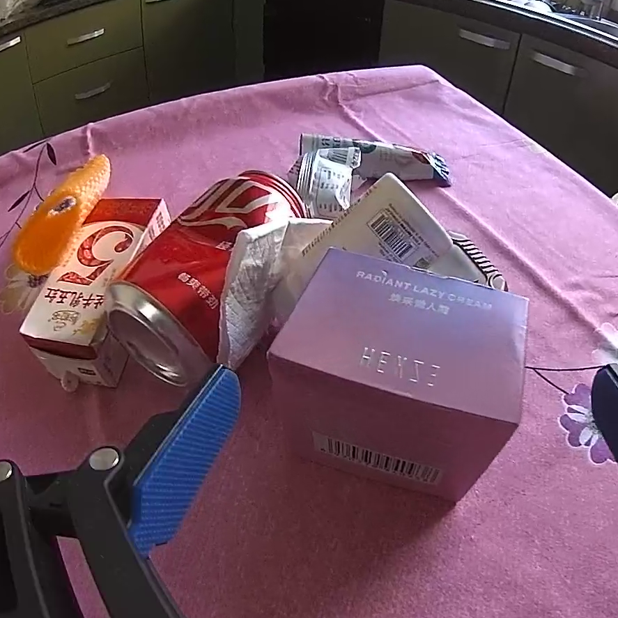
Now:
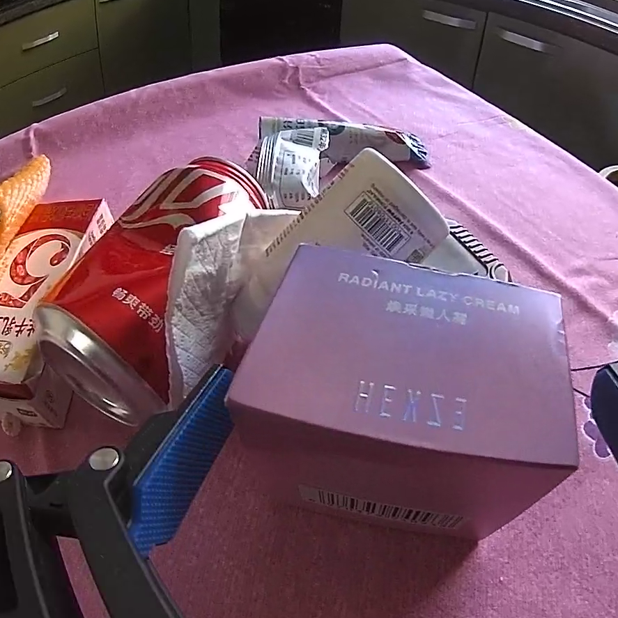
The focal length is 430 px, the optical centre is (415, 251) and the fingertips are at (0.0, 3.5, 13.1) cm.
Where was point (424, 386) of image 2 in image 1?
[410, 355]
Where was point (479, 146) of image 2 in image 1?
[497, 168]
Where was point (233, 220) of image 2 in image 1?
[278, 226]
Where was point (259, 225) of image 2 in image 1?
[298, 230]
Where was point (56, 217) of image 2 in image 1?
[119, 211]
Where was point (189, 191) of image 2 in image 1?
[240, 199]
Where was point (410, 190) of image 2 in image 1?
[420, 210]
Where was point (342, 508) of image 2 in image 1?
[346, 458]
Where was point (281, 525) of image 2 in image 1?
[295, 473]
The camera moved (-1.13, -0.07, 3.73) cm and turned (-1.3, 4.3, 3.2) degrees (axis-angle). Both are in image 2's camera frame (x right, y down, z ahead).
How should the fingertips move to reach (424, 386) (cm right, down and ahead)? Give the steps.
In image 1: (410, 355)
Lens distortion: small
Corrected for the turn = (410, 355) rotated by (1.3, -4.3, -3.2) degrees = (383, 346)
Parallax in x = 383 - 424 = -41 px
Pixels from centre = 383 - 415 = -32 px
Depth = (focal length * move right - pixels from centre * move ahead) / parallax = (430 * (-1.13) - (-32) * 3.73) / (-41) = (-485.9 - (-119.36)) / (-41) = -366.54 / (-41) = 8.9 cm
Right of the camera = (x - centre x) * depth / focal length = (424 - 415) * 8.9 / 430 = 0.2 cm
Down from the camera = (y - centre y) * depth / focal length = (386 - 251) * 8.9 / 430 = 2.8 cm
From the fingertips = (right, down, depth) - fingertips = (0.2, 2.8, 8.9) - (0.0, 3.5, 13.1) = (0.2, -0.7, -4.2) cm
Is that point where the fingertips would close? maybe
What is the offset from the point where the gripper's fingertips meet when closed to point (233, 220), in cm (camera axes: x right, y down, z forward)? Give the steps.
In image 1: (278, 226)
Lens distortion: small
Corrected for the turn = (278, 226) rotated by (1.3, -4.3, -3.2) degrees = (240, 224)
Parallax in x = 240 - 233 = 7 px, too small to triangulate
Depth ~ 13.0 cm
Right of the camera ~ -5.9 cm
Down from the camera ~ -1.0 cm
From the fingertips = (right, down, depth) - fingertips = (-5.9, -1.0, 13.0) - (0.0, 3.5, 13.1) = (-5.9, -4.5, -0.1) cm
Is that point where the fingertips would close? no
